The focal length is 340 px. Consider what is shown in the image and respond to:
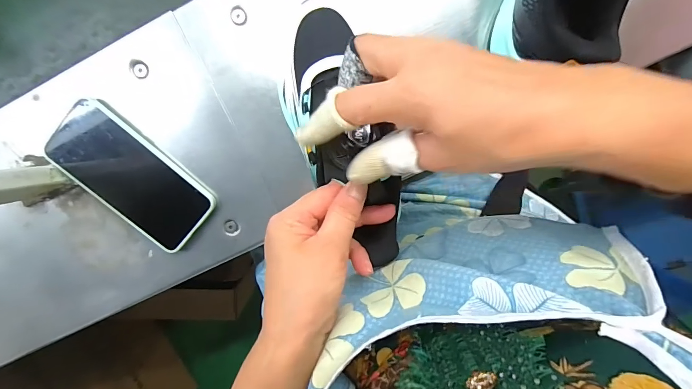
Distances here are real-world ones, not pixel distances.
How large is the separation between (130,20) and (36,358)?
2.421 feet

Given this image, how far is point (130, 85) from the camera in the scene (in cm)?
32.6

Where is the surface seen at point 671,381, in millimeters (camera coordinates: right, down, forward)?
(109, 63, 119)

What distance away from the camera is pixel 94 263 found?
362 mm

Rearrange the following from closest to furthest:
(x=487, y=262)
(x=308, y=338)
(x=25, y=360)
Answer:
(x=308, y=338), (x=487, y=262), (x=25, y=360)

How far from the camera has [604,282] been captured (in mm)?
186

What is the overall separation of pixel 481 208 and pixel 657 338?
199 mm

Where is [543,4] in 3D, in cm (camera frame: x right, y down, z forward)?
(13.8, -13.4, 25.5)

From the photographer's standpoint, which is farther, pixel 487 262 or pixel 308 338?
pixel 487 262

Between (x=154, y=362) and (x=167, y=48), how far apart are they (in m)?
0.97

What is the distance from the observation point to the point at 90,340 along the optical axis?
80.1cm

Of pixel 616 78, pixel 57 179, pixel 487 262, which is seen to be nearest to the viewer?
pixel 616 78

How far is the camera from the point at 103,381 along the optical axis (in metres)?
0.82

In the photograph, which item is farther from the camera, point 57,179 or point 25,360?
point 25,360

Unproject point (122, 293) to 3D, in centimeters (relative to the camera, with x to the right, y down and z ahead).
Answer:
(-25.5, 11.3, 37.5)

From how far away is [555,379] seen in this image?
135 millimetres

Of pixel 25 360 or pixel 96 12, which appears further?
pixel 25 360

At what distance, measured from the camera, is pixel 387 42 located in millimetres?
194

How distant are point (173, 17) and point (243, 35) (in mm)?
68

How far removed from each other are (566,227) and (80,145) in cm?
43.4

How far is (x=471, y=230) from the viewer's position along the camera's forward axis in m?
0.27

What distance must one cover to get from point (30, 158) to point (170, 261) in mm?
177

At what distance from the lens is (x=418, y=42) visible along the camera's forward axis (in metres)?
0.19
